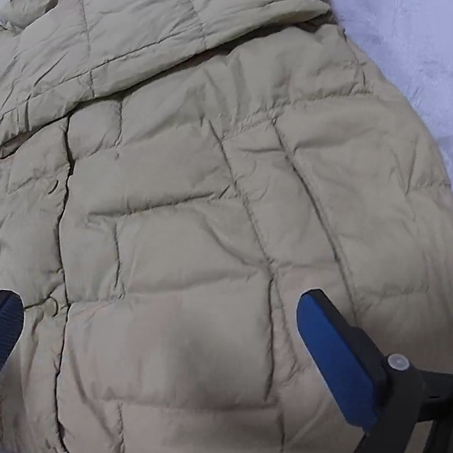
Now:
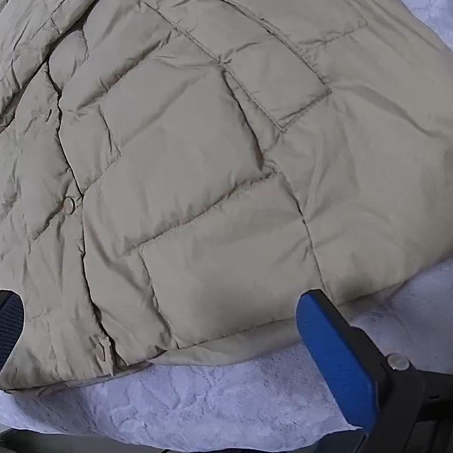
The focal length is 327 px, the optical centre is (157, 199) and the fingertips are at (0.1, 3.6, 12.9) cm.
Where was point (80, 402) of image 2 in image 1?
out of view
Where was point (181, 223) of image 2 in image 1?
[170, 406]
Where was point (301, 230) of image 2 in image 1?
out of view
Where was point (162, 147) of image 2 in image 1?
[174, 324]
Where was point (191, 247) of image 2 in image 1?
[173, 430]
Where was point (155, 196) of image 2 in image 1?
[152, 369]
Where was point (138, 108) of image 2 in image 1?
[161, 262]
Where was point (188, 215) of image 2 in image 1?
[180, 405]
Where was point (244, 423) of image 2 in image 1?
out of view
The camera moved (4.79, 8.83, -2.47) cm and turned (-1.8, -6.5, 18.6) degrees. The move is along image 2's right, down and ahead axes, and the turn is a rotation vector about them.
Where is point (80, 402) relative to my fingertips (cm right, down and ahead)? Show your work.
Same point in image 1: out of view, so can't triangulate
Depth: about 26.3 cm
Right of the camera: about -7.5 cm
Down from the camera: about 19.5 cm
Offset = (right, down, depth) - fingertips = (-7.5, 19.5, 26.3) - (0.1, 3.6, 12.9) = (-7.6, 15.9, 13.4) cm
Between the fingers? no
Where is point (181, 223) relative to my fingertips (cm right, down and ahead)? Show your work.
Same point in image 1: (170, 406)
Lens distortion: too large to triangulate
Depth: about 18.4 cm
Right of the camera = (x - centre x) * depth / focal length = (181 - 157) * 18.4 / 327 = 1.4 cm
Down from the camera = (y - centre y) * depth / focal length = (223 - 199) * 18.4 / 327 = 1.4 cm
Offset = (right, down, depth) - fingertips = (1.4, 1.4, 18.4) - (0.1, 3.6, 12.9) = (1.3, -2.2, 5.5) cm
Between the fingers? no
